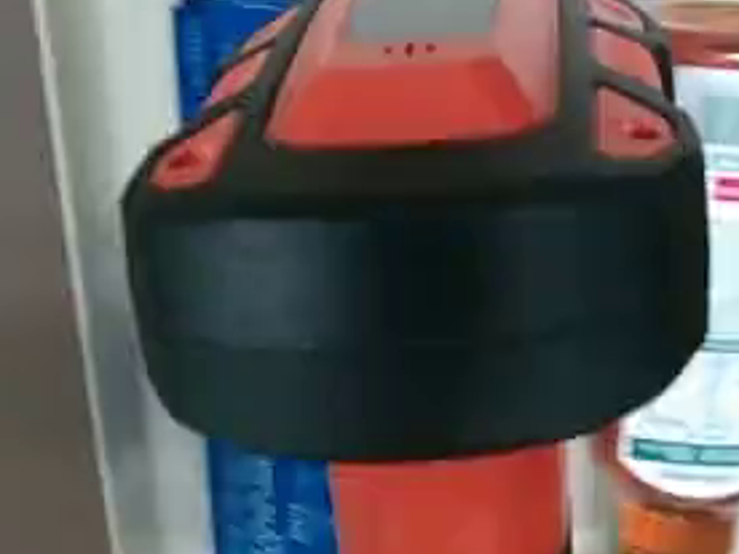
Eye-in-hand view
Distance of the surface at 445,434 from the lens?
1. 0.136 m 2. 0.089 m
2. 0.089 m
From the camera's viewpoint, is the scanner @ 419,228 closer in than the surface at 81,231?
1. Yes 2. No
1. Yes
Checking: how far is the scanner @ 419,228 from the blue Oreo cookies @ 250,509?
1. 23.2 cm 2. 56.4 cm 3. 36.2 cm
1. 23.2 cm
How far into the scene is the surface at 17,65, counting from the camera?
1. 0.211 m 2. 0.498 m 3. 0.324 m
3. 0.324 m
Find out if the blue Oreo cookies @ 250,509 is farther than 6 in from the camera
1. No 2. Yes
2. Yes
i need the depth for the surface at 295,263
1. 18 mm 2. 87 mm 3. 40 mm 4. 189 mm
2. 87 mm
